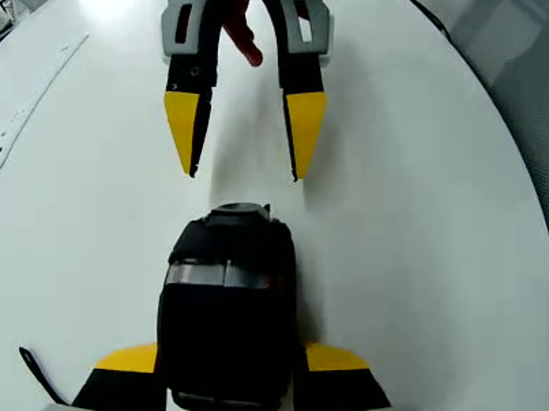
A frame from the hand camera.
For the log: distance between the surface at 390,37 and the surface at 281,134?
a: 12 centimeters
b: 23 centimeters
b

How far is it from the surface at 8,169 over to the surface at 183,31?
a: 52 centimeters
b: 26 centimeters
b

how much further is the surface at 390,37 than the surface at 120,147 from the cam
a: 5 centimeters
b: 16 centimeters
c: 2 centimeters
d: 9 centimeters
d

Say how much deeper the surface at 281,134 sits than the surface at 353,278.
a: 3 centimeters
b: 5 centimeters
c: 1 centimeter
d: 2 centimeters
b

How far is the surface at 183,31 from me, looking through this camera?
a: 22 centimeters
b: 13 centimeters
b

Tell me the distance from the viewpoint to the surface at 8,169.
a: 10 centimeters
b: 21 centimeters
b

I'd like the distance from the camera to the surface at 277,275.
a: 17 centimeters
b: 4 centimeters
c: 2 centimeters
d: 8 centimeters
d

